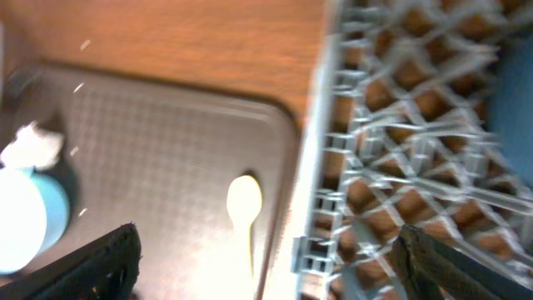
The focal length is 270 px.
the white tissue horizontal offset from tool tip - Left: 287mm
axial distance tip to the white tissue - 225mm
